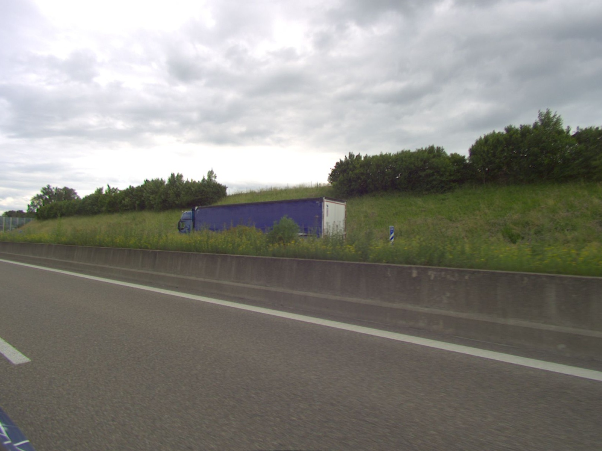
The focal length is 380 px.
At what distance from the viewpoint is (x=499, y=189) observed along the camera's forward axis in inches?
1483

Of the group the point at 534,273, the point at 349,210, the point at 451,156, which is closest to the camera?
the point at 534,273

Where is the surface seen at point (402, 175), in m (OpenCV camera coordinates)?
(11.53, -5.54, 42.98)

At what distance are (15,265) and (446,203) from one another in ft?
115

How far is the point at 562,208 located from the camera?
29985 millimetres

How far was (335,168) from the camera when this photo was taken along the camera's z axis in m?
51.2

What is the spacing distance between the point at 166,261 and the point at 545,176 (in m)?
37.2

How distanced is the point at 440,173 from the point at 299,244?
117 feet

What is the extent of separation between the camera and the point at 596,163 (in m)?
31.6

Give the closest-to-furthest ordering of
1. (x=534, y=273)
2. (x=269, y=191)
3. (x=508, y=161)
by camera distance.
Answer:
1. (x=534, y=273)
2. (x=508, y=161)
3. (x=269, y=191)

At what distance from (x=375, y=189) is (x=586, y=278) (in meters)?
43.0

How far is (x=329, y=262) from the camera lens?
6792 millimetres

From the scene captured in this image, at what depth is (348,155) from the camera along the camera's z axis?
51.5 meters

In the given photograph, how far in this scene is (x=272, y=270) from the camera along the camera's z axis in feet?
25.3

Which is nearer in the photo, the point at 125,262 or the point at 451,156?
the point at 125,262

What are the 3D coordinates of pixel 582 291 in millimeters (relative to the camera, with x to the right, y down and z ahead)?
(3315, 760, 4550)

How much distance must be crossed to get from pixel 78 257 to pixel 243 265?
9335 millimetres

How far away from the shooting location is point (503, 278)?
16.6ft

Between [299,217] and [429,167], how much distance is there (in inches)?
882

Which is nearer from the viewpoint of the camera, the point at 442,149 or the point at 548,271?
the point at 548,271

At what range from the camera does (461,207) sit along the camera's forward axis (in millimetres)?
35522

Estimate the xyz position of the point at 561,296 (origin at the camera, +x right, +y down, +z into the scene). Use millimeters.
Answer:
(3110, 828, 4599)

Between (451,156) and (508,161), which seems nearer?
(508,161)
